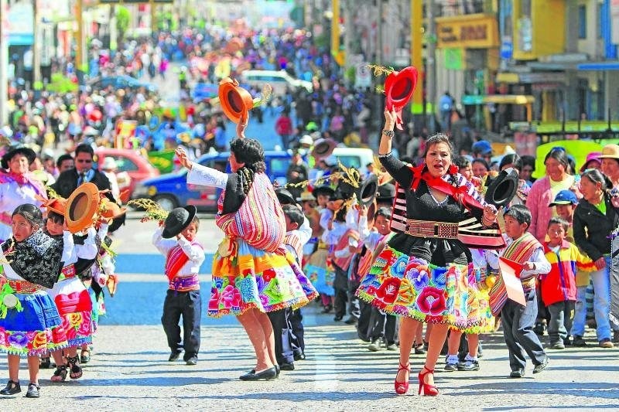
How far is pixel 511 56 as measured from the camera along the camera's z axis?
135ft

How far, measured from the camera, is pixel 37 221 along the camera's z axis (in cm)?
1015

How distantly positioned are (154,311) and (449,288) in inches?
263

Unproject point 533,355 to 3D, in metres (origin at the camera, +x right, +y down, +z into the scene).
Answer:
(1.63, 1.10, 11.09)

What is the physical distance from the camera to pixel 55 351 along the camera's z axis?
10.8m

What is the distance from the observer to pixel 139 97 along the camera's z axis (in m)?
60.3

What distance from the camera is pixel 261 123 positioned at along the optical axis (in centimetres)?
5888

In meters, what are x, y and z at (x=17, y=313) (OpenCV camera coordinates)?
(-1.92, 0.71, 9.98)

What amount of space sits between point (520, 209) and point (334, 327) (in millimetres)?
3618

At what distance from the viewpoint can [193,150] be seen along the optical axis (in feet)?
135

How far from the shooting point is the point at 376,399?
9867mm

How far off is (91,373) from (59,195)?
3028 millimetres

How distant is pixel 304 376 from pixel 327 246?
4.75 meters

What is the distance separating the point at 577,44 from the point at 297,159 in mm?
18959

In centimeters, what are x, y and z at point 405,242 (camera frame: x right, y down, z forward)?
(64, 24, 1003)

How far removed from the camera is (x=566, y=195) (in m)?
13.3

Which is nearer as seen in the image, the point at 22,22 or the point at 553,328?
the point at 553,328

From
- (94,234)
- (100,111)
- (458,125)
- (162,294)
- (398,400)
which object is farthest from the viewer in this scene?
(100,111)

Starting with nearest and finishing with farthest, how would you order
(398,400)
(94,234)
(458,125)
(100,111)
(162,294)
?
1. (398,400)
2. (94,234)
3. (162,294)
4. (458,125)
5. (100,111)

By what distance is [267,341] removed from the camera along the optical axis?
1084 cm

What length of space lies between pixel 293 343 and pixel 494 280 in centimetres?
170
